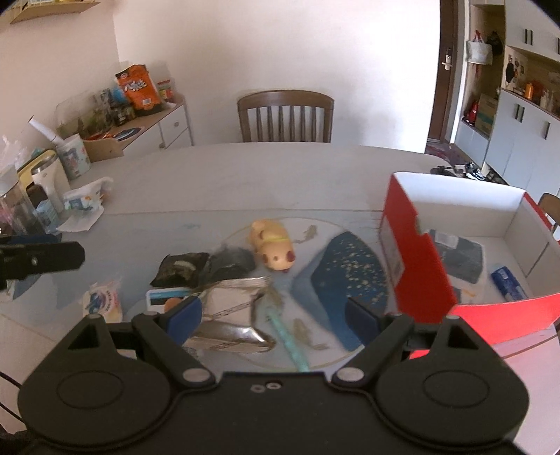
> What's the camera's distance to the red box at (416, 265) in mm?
241 mm
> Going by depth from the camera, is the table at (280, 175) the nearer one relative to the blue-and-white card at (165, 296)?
nope
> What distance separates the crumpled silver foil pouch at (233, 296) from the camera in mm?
264 mm
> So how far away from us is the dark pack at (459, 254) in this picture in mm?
265 mm
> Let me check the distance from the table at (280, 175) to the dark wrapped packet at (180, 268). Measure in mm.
305 mm
